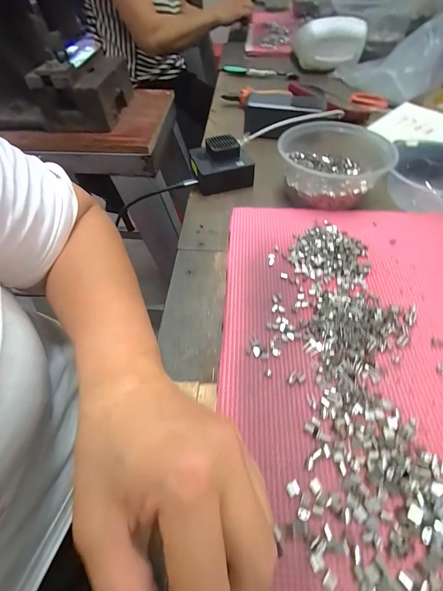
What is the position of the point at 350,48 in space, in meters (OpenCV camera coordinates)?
(0.305, -0.585, 0.662)

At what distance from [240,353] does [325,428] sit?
8.2 cm

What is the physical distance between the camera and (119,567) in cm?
11.0

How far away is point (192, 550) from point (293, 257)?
250 millimetres

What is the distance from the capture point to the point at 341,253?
11.41 inches

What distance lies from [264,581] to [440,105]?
2.462 feet

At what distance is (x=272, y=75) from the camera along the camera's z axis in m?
0.684

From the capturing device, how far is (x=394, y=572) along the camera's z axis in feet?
0.504

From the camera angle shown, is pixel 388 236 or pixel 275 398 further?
pixel 388 236

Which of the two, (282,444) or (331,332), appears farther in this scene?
(331,332)

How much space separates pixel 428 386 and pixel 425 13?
3.077ft

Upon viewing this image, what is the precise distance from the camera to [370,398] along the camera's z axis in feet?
0.686

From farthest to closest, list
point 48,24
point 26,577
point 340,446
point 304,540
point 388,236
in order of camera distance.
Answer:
point 48,24, point 388,236, point 26,577, point 340,446, point 304,540

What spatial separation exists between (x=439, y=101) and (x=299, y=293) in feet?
1.850

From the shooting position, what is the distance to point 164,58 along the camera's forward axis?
0.920 m

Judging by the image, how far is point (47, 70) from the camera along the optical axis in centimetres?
51.6

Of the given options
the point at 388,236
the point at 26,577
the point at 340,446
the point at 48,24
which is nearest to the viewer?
the point at 340,446

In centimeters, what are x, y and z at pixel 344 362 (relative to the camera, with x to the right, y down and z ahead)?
(9.8, 5.4, 22.3)

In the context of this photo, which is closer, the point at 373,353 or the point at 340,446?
the point at 340,446

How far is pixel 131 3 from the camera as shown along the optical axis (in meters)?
0.825

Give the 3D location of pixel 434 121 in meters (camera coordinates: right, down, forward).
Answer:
(0.364, -0.297, 0.477)

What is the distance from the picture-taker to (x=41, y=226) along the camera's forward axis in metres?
0.215

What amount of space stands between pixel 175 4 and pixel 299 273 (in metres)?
1.106
